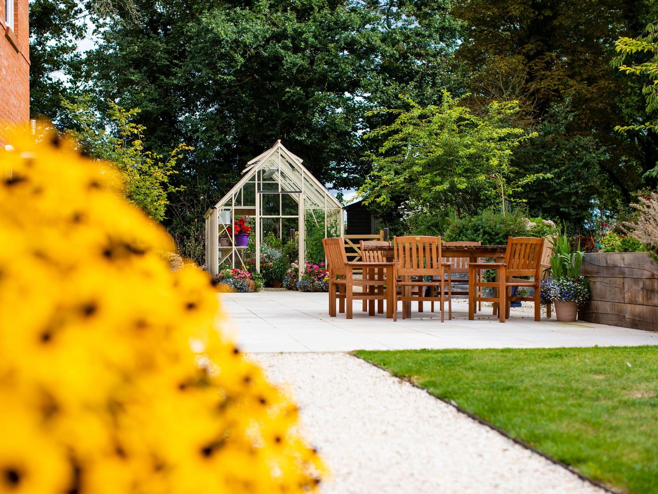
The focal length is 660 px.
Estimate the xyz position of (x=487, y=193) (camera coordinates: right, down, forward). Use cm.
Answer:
(378, -128, 1597)

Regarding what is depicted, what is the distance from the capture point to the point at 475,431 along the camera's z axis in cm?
337

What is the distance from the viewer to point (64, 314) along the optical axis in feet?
3.37

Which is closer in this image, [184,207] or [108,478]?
[108,478]

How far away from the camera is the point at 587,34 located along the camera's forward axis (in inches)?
931

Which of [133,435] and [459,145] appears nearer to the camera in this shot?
[133,435]

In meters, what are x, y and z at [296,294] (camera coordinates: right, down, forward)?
(-0.74, 1.07, 14.90)

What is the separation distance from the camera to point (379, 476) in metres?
2.74

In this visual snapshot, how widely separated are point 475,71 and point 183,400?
79.6ft

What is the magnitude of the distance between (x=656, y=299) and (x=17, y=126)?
7.50m

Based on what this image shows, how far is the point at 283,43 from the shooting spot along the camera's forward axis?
66.9ft

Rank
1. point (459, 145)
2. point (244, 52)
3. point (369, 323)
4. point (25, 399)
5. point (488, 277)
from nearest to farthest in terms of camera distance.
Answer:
point (25, 399) → point (369, 323) → point (488, 277) → point (459, 145) → point (244, 52)

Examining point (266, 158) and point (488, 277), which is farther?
point (266, 158)

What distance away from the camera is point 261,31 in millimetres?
20104

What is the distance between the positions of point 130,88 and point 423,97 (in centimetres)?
963

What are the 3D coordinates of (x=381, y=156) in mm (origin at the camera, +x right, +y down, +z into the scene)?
(1716, -2949, 21803)

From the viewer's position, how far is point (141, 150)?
69.3 feet

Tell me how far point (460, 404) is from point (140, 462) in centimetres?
304

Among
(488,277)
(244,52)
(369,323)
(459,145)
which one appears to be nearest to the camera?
(369,323)

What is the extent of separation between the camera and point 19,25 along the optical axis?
450 inches

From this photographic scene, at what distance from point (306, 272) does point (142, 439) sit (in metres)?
15.5

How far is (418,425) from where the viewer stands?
3484 millimetres

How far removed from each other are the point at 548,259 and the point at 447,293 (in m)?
1.90
